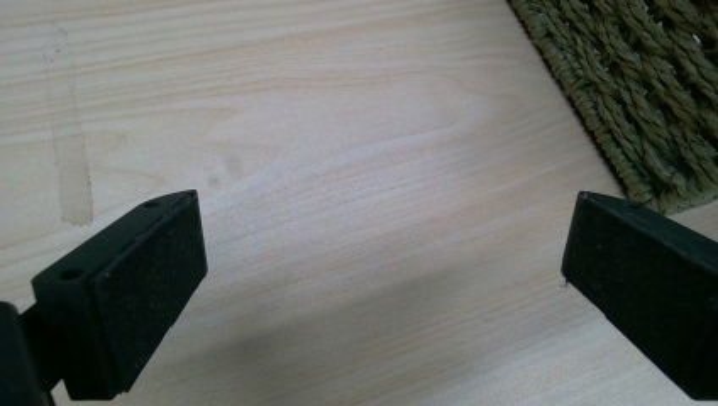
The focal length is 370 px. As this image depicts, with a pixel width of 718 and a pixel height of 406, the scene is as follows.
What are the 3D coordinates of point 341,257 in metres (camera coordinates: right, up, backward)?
(-0.006, -0.019, -0.127)

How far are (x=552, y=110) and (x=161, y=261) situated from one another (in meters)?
0.161

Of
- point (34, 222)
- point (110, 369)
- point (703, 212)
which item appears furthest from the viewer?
point (703, 212)

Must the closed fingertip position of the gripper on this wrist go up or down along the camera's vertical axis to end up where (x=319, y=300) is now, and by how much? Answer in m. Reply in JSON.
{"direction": "down", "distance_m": 0.030}

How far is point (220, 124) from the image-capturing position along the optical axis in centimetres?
14.0

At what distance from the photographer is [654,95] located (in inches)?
5.03

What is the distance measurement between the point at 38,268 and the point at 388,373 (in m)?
0.115

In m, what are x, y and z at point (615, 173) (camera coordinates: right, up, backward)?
(0.107, 0.012, -0.152)

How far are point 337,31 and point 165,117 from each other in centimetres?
8.2

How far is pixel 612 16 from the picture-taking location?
13.4cm

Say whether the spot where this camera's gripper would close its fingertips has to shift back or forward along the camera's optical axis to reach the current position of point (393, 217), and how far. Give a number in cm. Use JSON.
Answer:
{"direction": "forward", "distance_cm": 2.3}

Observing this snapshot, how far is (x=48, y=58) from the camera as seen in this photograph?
0.142 m

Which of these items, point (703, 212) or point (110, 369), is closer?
point (110, 369)

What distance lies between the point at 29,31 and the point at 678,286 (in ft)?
0.725

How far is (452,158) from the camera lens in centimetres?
14.6

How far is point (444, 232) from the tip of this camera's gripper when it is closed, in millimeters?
33

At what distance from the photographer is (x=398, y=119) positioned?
150mm

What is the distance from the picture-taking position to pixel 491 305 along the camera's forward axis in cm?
12.7

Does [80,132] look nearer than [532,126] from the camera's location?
Yes

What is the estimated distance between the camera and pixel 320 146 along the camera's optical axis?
14.2 centimetres

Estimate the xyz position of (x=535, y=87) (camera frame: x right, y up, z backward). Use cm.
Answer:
(7.9, 5.2, -16.4)

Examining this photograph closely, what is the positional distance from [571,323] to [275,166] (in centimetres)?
12.0

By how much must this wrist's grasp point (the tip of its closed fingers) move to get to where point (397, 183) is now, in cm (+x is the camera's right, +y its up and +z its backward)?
(0.4, 0.9, -2.8)

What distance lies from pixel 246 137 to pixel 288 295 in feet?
0.201

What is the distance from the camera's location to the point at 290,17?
0.535ft

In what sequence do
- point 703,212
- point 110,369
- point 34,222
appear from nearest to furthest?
point 110,369, point 34,222, point 703,212

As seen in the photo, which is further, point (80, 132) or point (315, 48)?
point (315, 48)
